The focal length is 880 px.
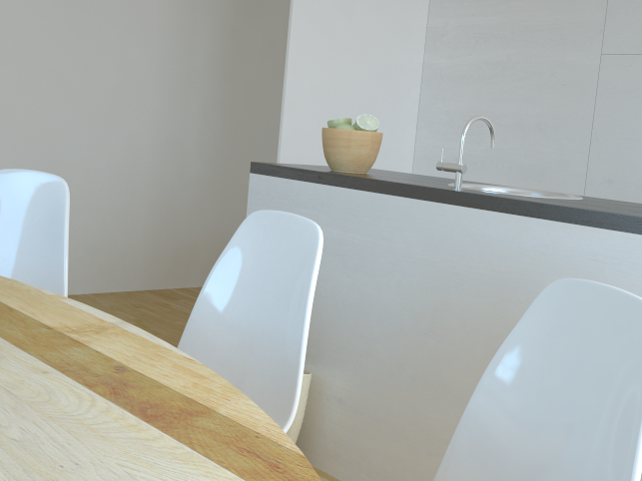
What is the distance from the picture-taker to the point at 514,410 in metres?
1.34

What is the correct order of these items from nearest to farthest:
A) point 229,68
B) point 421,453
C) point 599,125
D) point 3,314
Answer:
point 3,314, point 421,453, point 599,125, point 229,68

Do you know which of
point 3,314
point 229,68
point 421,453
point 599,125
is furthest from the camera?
point 229,68

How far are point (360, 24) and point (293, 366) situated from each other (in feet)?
10.2

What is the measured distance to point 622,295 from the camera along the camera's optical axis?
47.4 inches

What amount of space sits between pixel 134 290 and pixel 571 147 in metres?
2.76

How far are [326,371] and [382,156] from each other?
7.11 feet

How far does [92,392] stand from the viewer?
3.67 feet

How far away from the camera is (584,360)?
1250 millimetres

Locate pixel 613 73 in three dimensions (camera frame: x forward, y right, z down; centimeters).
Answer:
(402, 134, -77)

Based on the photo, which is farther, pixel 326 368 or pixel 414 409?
pixel 326 368

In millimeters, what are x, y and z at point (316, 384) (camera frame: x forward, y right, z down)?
(2862, -16, 465)

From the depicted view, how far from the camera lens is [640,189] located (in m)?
3.93

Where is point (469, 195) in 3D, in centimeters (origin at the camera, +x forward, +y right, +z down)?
(238, 40, -12)

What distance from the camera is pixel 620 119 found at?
13.1 ft

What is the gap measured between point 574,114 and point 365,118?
1.66m

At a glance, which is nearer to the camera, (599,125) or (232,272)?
(232,272)

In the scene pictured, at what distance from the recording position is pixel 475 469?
1.37 metres

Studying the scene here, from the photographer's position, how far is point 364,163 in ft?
9.53

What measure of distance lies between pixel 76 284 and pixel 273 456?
175 inches

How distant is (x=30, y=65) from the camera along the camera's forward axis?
480cm

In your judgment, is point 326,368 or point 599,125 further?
point 599,125

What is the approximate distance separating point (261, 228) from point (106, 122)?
347 cm
